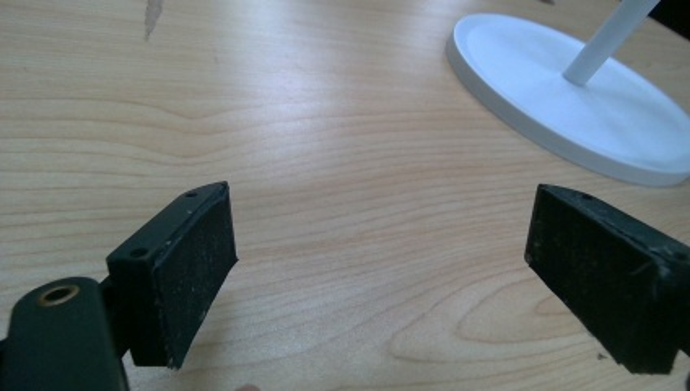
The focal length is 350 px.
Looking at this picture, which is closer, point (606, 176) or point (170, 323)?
point (170, 323)

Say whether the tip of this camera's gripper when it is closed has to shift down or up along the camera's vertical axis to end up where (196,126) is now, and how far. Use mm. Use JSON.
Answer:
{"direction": "up", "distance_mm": 38}

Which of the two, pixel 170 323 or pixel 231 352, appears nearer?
pixel 170 323

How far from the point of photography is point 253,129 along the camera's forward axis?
165 mm

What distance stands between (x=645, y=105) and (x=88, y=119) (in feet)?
1.26

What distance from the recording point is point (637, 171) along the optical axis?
0.708 feet

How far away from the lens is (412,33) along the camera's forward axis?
28.6cm

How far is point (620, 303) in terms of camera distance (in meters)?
0.07

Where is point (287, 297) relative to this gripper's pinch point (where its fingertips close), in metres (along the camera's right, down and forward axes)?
(-0.029, 0.026, 0.004)

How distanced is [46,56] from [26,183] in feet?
0.26

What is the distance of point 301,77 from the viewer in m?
0.20

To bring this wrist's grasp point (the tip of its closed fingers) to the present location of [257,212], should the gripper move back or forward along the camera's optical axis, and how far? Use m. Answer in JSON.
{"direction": "forward", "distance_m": 0.023}

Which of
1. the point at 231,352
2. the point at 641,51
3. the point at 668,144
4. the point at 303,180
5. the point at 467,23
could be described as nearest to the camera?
the point at 231,352

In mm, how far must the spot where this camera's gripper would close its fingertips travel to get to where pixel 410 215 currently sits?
46

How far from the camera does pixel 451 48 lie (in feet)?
0.89

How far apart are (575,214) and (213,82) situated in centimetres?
16.8

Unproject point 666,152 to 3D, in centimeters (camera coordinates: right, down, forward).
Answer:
(22.2, -3.0, 24.2)

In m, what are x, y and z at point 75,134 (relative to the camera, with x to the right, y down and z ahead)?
(-0.106, -0.024, 0.138)

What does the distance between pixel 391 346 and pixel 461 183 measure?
0.10 m

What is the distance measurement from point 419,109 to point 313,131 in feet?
0.24

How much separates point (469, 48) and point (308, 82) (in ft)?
0.46

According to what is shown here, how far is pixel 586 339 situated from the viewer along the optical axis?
0.14m

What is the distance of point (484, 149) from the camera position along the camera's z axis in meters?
0.20

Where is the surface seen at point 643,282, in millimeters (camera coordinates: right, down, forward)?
(53, 15, 62)

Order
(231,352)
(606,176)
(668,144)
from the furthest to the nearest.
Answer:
(668,144) → (606,176) → (231,352)

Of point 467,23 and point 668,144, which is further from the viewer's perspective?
point 467,23

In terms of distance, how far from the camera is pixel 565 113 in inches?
9.47
